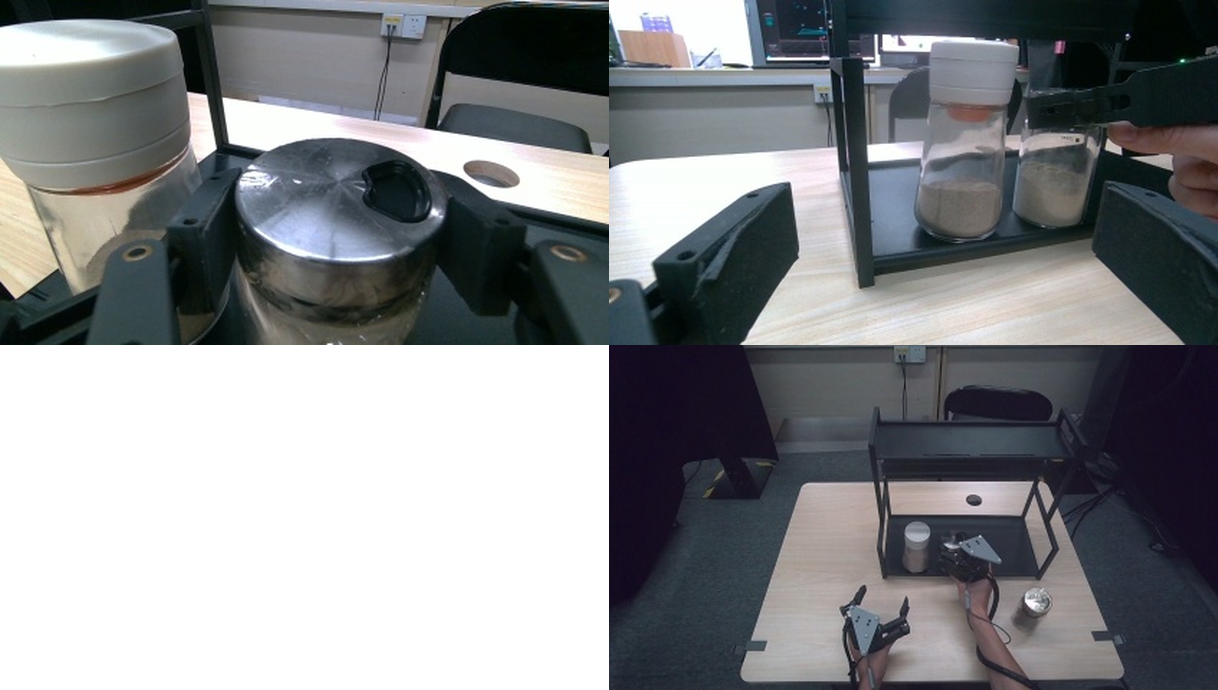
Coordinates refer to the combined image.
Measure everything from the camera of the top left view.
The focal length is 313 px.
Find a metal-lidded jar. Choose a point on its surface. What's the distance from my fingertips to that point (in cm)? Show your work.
Where the fingertips would meet: at (328, 197), depth ≈ 11.2 cm
Metal-lidded jar: at (338, 207), depth ≈ 7.3 cm
Forward = object depth - fingertip depth = 7.3 - 11.2 = -3.9 cm
Right of the fingertips ≈ -0.1 cm
Down from the fingertips ≈ 0.0 cm
Straight-line distance = sqrt(forward^2 + right^2 + down^2) = sqrt((-3.9)^2 + (-0.1)^2 + 0.0^2) = 3.9 cm
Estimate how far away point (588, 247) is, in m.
0.216
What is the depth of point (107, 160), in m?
0.089
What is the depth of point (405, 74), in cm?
143.3
